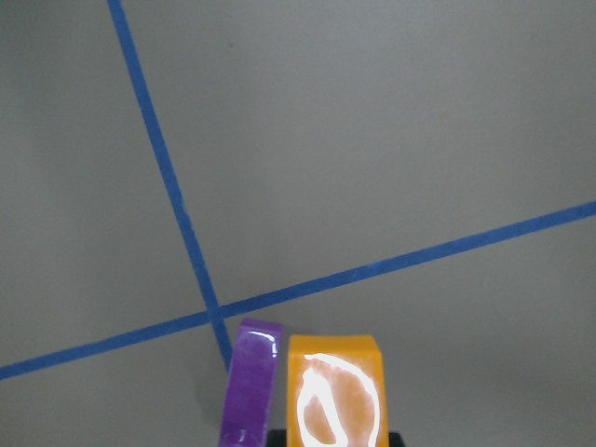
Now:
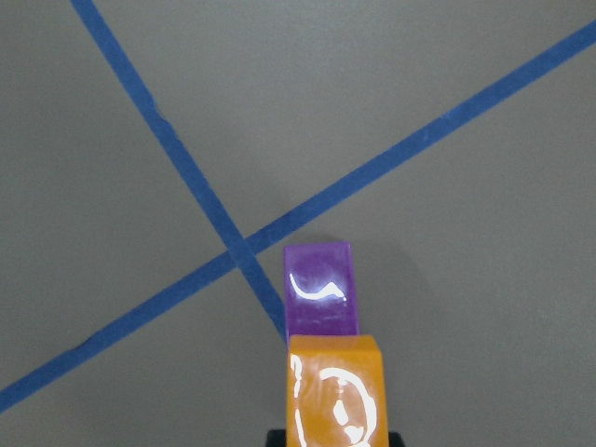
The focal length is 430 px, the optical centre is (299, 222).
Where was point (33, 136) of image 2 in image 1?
[95, 198]
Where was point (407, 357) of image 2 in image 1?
hidden
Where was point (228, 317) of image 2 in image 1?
[196, 352]
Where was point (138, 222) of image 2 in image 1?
[152, 275]
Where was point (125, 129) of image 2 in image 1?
[158, 212]
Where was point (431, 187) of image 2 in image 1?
[349, 308]
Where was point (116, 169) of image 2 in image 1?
[146, 236]
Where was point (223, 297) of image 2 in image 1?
[196, 339]
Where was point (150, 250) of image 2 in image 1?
[156, 296]
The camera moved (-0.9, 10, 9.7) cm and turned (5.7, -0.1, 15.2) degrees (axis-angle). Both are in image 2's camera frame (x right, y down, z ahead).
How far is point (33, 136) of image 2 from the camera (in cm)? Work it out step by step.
Same point in image 1: (95, 198)
Lens distortion: small
Without the rotation = (95, 198) rotated by (-5.7, 0.1, -15.2) degrees = (101, 295)
Disparity in y = 295 - 136 = 159 px
Pixels from centre = 295 - 222 = 73 px
Depth = (focal length × move down - pixels from centre × move ahead) / disparity = (430 × 10 - 73 × 9.7) / 159 = (4300 - 708.1) / 159 = 3591.9 / 159 = 22.6 cm
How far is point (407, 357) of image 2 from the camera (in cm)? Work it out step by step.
Same point in image 1: hidden, so can't triangulate
Depth by eye ≈ 21.3 cm
